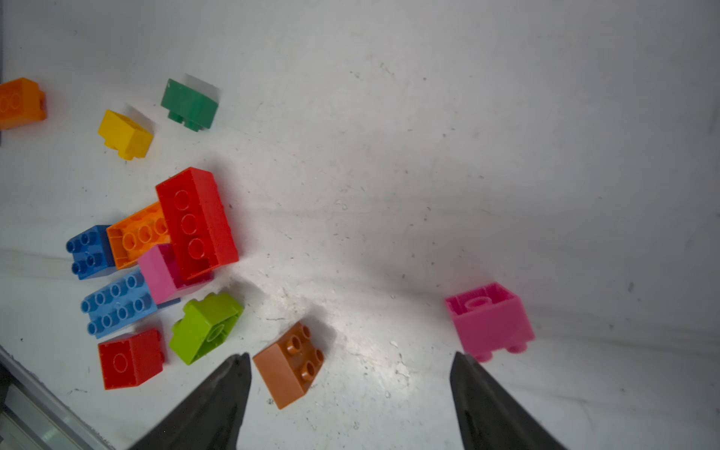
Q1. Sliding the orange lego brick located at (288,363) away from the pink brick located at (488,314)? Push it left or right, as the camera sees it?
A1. left

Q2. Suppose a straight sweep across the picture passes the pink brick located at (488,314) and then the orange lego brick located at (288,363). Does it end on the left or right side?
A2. left

